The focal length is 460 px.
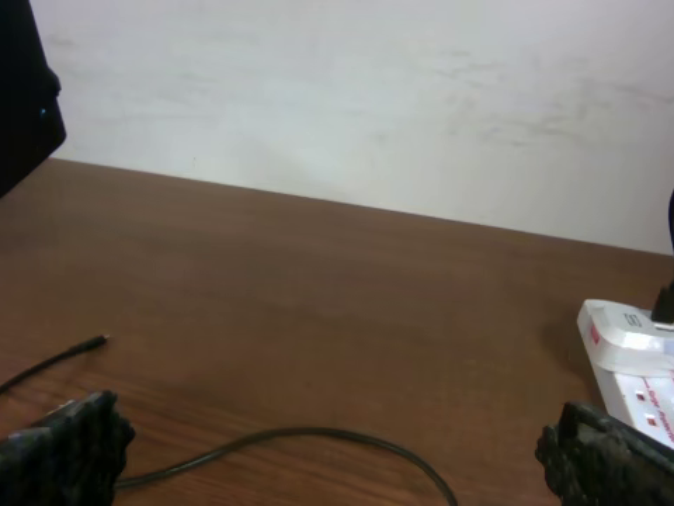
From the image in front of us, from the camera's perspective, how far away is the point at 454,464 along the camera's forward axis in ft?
0.934

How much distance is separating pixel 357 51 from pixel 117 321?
15.87 inches

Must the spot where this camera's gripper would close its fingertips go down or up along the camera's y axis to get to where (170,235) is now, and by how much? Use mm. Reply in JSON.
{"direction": "up", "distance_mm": 54}

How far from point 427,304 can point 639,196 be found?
328 mm

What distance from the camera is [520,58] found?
51.3cm

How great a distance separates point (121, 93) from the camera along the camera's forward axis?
643 mm

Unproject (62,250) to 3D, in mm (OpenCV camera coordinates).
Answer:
(-286, -2, 475)

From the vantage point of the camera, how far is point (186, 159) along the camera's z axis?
66.8 cm

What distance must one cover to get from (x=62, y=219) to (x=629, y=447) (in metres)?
0.596

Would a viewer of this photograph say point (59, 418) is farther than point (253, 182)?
No

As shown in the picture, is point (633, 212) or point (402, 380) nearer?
point (402, 380)

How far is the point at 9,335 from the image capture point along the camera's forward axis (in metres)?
0.359

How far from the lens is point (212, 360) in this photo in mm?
350

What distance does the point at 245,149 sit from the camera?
2.100ft

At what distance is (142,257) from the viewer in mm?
473

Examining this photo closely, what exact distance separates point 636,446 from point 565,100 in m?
0.543

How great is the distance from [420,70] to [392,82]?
0.036 m

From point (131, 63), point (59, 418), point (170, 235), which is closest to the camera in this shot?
point (59, 418)

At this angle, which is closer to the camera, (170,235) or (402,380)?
(402,380)

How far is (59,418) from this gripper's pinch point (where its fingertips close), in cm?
5.2

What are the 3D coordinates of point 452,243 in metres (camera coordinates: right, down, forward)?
(0.142, -0.011, 0.556)

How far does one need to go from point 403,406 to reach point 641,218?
437 millimetres

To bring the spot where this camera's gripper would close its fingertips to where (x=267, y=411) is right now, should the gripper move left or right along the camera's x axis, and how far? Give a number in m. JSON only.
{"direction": "left", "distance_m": 0.048}

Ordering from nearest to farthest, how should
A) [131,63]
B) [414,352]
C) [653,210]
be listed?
1. [414,352]
2. [653,210]
3. [131,63]

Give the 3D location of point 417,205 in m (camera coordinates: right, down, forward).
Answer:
(0.110, -0.064, 0.622)

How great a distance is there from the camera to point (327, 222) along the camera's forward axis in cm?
58.2

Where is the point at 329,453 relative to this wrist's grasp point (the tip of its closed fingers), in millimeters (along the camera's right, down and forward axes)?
(-5, 91, 190)
